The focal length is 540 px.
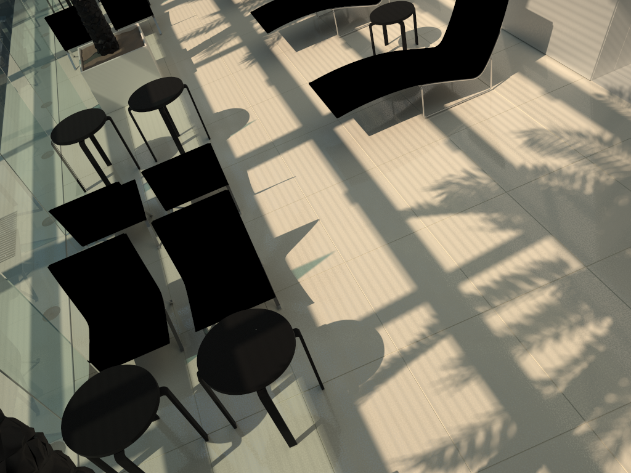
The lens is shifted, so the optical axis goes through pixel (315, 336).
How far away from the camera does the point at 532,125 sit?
548cm

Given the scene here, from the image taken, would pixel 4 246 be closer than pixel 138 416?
No

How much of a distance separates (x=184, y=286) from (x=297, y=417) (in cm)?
200

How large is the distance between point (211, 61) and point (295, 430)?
668 centimetres

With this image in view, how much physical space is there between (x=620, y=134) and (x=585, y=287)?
1.98 m

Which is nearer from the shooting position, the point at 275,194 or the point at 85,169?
the point at 275,194

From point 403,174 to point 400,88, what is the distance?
0.95 m

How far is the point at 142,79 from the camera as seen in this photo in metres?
7.82

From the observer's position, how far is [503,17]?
5462 mm

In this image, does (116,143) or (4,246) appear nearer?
(4,246)

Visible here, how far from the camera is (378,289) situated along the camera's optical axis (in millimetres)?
4631

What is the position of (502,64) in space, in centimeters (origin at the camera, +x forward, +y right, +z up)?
(629, 219, 318)

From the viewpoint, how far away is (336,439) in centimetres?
386

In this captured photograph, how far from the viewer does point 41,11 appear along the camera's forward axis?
30.7 feet

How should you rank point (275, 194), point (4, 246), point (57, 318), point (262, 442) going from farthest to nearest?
point (275, 194) > point (57, 318) > point (4, 246) > point (262, 442)

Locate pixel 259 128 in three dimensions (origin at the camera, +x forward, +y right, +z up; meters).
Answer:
(6.72, -0.71, 2.60)

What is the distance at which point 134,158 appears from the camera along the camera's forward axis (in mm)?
6719

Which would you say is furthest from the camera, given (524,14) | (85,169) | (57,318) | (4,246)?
(85,169)

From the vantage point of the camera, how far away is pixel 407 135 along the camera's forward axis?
5890 millimetres

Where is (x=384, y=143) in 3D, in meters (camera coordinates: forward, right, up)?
(5.90, 0.76, 2.12)

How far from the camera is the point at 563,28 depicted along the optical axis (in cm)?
585

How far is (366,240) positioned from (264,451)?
2233 millimetres

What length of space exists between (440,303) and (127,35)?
6859 mm
